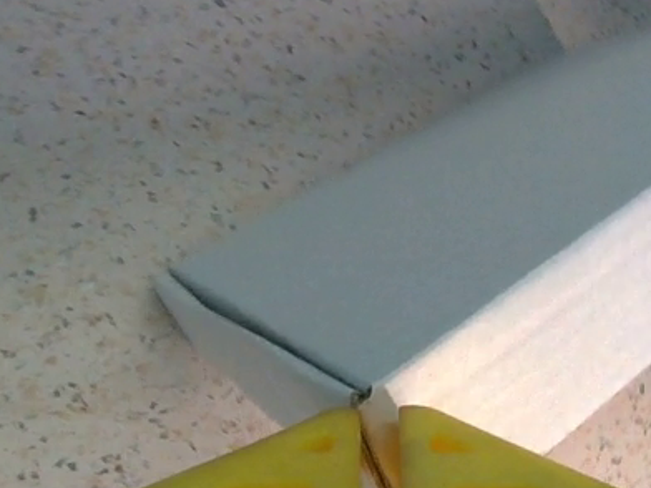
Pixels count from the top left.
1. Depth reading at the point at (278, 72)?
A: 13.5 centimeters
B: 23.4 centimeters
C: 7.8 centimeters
B
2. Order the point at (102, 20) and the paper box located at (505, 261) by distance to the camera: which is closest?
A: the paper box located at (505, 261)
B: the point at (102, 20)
A
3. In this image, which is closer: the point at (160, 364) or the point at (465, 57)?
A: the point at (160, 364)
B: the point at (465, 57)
A
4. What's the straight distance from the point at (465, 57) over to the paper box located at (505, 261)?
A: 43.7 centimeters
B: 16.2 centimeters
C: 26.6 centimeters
B
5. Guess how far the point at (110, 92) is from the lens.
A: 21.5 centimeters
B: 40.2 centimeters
A
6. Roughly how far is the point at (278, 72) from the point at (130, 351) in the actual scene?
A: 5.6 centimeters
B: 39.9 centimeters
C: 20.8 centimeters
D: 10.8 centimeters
D
